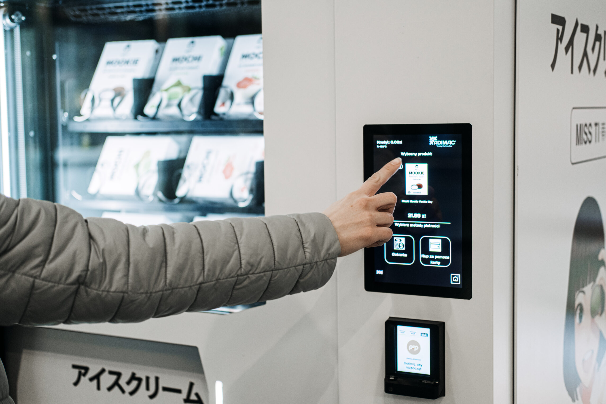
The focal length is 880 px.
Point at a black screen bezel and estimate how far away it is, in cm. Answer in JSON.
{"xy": [465, 209], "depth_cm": 111.8}
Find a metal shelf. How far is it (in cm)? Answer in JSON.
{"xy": [160, 206], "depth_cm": 157.6}
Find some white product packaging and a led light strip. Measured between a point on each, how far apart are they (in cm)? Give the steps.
White product packaging: pixel (130, 165), depth ≈ 169.9 cm
Led light strip: pixel (20, 115), depth ≈ 165.0 cm
Gap in the image plane ≈ 21.7 cm
Depth gap = 169.9 - 165.0 = 4.9 cm
Distance = √(gap in the image plane² + depth gap²) = √(21.7² + 4.9²) = 22.2 cm
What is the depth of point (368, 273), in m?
1.17
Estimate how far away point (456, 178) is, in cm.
112.1
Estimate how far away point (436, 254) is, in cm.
113.5
